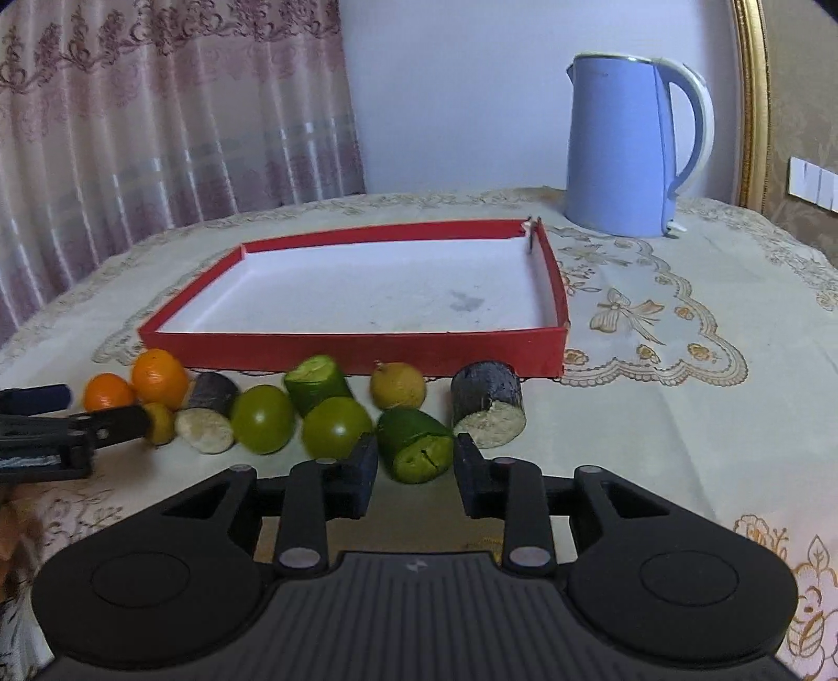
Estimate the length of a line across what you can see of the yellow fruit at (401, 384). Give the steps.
Actual span: about 2.9 cm
Opposite edges: (369, 386), (425, 384)
Span in pixels = sqrt((425 - 369)^2 + (386 - 384)^2) = 56 px
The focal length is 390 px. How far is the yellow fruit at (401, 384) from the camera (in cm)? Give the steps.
Depth = focal length * actual span / span in pixels = 390 * 2.9 / 56 = 20.2 cm
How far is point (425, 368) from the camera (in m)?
0.224
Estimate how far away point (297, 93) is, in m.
1.056
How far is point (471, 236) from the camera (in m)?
0.362
